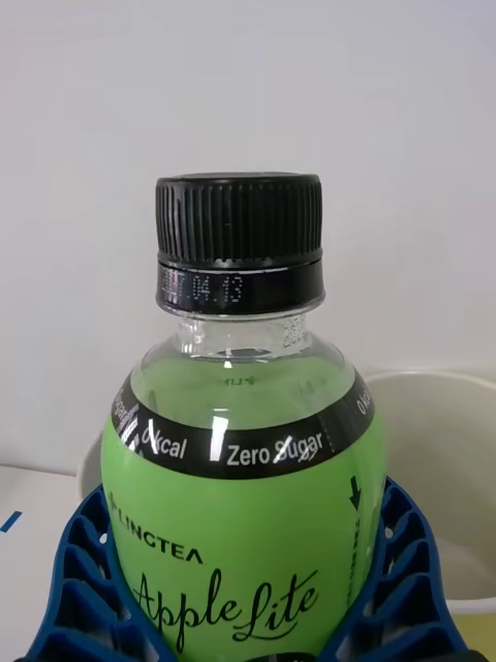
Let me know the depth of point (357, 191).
Approximately 31.5cm.
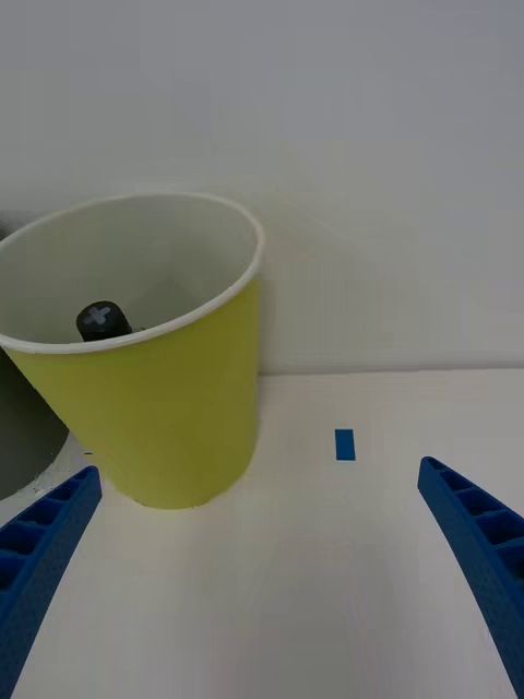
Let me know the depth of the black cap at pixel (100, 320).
Approximately 28.1cm.
